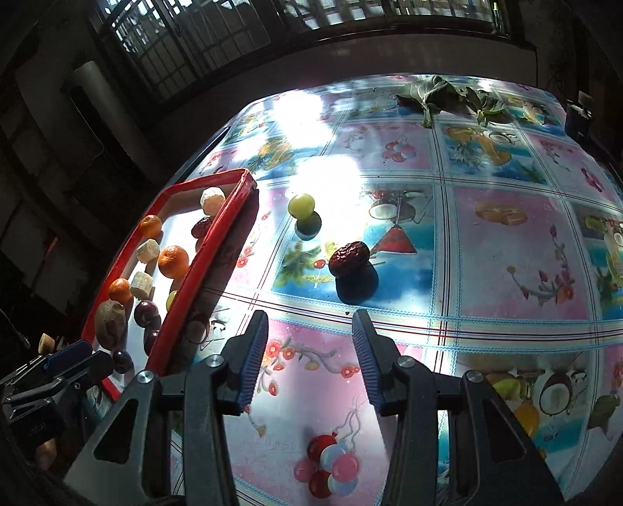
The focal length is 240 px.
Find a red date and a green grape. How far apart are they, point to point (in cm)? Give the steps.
Red date: at (351, 257), depth ≈ 16.3 cm
Green grape: at (301, 206), depth ≈ 21.3 cm
Offset across the image ≈ 5.8 cm
Depth offset = 21.3 − 16.3 = 5.0 cm
Total distance = √(offset across the image² + depth offset²) = √(5.8² + 5.0²) = 7.7 cm
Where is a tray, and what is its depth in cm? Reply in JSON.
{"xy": [178, 208], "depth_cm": 34.4}
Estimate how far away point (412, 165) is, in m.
0.223
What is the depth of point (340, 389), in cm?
12.9
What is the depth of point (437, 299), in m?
0.141
